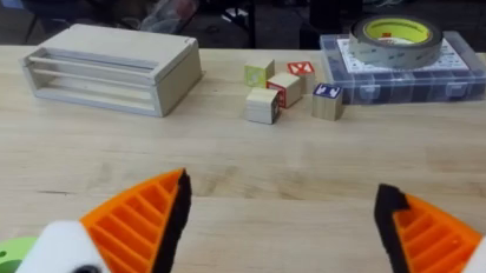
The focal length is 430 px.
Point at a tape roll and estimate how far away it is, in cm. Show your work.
Location: (407, 45)
Opposite edges: (349, 42), (441, 42)
Size in pixels = 441 - 349 = 92 px
Physical size ≈ 10.8 cm
Distance = focal length * physical size / size in pixels = 430 * 10.8 / 92 = 50.5 cm
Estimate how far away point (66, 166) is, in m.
0.439
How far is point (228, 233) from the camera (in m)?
0.369
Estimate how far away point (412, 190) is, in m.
0.406
